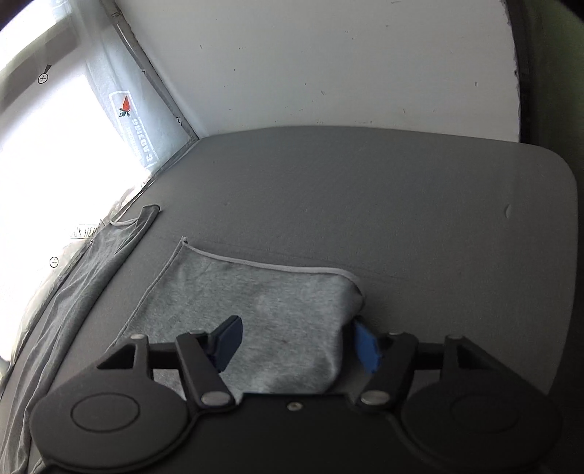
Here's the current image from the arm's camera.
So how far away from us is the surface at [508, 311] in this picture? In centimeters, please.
12.8
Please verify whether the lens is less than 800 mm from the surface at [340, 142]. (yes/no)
Yes.
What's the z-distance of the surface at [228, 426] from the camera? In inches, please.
1.9
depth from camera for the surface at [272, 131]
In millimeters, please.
448
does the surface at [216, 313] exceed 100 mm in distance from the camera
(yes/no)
Yes.
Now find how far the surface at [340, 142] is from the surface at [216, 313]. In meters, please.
0.253
